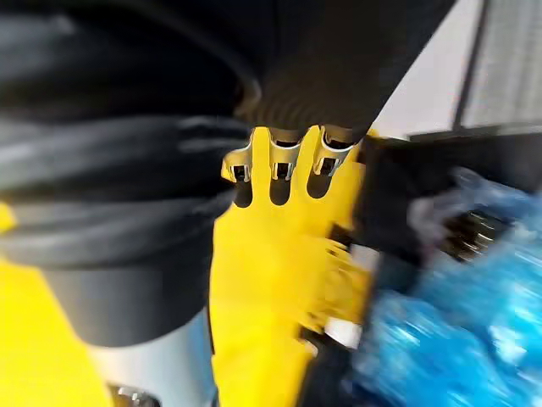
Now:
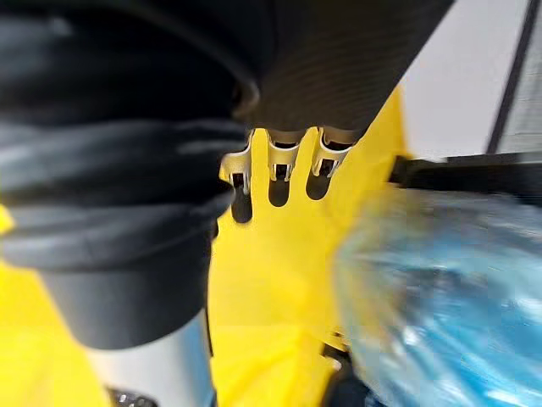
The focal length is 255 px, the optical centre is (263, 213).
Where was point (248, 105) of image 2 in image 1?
on the gripper
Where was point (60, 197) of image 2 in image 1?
on the gripper
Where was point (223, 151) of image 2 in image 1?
on the gripper
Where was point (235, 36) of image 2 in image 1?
on the gripper
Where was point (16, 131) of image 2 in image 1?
on the gripper
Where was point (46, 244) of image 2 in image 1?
on the gripper
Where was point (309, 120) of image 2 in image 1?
on the gripper
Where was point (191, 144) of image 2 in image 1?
on the gripper
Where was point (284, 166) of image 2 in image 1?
on the gripper
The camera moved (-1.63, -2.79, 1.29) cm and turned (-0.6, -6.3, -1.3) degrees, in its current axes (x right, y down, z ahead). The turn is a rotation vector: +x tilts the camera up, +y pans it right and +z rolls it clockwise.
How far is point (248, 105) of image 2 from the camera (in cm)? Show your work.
Same point in image 1: it moves with the camera, so can't triangulate
Depth by eye ≈ 6.3 cm
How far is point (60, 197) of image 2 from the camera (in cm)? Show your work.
Same point in image 1: it moves with the camera, so can't triangulate
Depth by eye ≈ 4.4 cm
